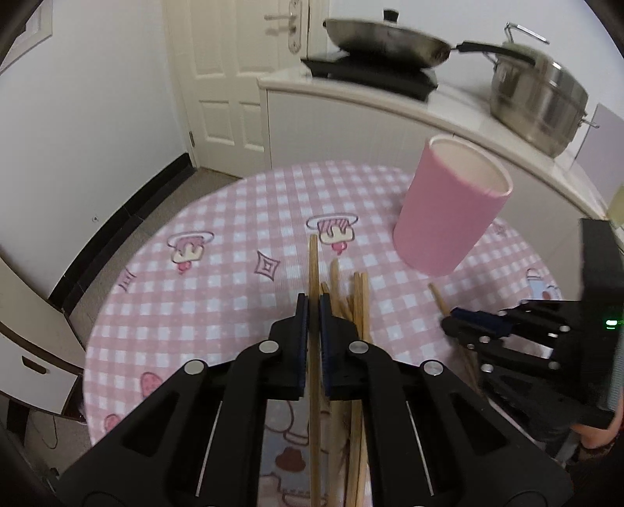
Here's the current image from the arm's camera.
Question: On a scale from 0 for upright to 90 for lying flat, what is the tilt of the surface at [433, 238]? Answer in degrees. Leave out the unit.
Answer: 2

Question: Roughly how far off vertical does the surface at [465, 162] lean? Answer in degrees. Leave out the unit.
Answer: 21

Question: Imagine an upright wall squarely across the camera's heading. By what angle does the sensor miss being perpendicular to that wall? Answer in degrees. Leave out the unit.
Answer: 36

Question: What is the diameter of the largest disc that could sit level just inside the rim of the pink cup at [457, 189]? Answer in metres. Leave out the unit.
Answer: 0.08

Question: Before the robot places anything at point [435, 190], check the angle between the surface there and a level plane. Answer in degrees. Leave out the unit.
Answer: 89

